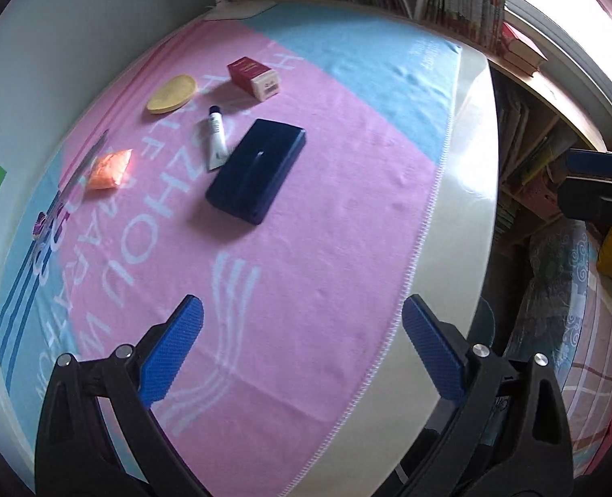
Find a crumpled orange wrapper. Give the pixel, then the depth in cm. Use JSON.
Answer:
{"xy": [109, 168], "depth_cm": 20.3}

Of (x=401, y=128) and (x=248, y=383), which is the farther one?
(x=401, y=128)

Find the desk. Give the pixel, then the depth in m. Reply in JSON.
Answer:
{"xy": [463, 206], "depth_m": 0.194}

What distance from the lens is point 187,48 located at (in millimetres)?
304

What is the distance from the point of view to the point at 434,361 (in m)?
0.078

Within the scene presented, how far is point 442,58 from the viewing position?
0.267 m

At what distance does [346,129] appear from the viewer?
219 mm

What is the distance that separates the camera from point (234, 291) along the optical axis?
7.09 inches

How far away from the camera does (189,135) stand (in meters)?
0.229

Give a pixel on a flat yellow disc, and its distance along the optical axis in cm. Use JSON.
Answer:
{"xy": [172, 94], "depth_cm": 24.2}

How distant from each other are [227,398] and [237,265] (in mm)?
105

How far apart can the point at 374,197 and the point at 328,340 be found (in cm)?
11.8

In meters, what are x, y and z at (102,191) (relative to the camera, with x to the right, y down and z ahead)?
(-0.242, -0.064, 0.216)

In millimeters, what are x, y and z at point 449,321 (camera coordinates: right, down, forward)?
(113, 59, 167)

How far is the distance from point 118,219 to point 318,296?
215 millimetres

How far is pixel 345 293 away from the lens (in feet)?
0.580

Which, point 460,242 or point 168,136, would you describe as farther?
point 168,136

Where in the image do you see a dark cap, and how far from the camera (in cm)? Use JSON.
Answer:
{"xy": [214, 110], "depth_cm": 22.3}

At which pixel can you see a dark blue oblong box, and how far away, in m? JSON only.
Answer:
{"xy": [257, 170], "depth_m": 0.187}

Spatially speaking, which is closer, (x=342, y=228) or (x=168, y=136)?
(x=342, y=228)

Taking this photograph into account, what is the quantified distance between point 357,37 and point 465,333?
420 millimetres

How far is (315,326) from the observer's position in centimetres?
17.1
